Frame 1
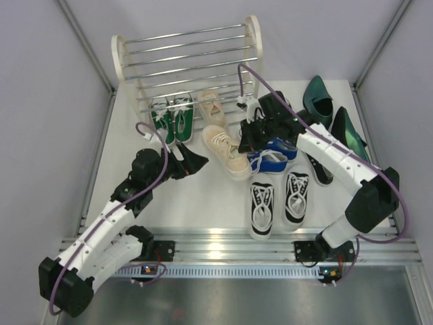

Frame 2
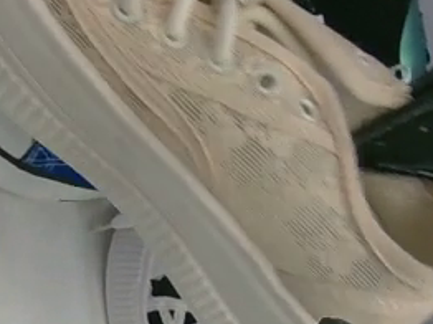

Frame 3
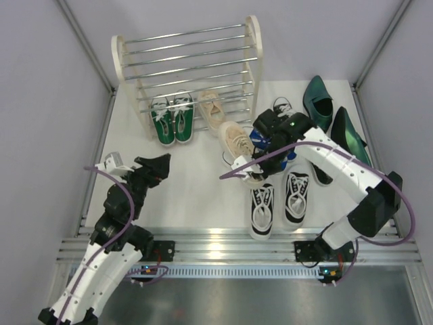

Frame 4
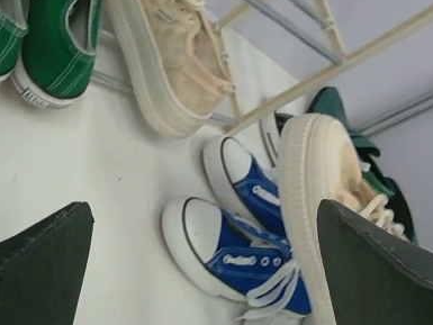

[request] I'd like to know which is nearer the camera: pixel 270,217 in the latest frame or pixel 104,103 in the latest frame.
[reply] Pixel 104,103 in the latest frame, by the look of it.
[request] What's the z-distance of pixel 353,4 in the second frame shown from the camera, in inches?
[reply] Roughly 25.3 inches from the viewpoint.
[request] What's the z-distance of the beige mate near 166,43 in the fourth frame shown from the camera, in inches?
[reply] The camera is 17.7 inches from the beige mate near 166,43 in the fourth frame shown.
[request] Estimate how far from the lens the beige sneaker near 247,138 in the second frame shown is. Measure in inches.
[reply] The depth is 7.9 inches.
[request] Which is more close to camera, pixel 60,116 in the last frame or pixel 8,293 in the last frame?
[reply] Pixel 8,293 in the last frame, I think.
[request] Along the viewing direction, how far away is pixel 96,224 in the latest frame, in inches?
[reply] It's about 15.8 inches away.
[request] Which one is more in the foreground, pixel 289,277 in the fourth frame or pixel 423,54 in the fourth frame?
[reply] Pixel 289,277 in the fourth frame, by the look of it.
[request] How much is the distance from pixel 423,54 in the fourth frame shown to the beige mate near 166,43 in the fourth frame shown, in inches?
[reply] ~25.3 inches
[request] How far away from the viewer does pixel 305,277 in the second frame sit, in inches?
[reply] Maybe 8.4 inches.
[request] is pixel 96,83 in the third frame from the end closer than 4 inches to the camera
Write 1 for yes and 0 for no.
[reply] 0
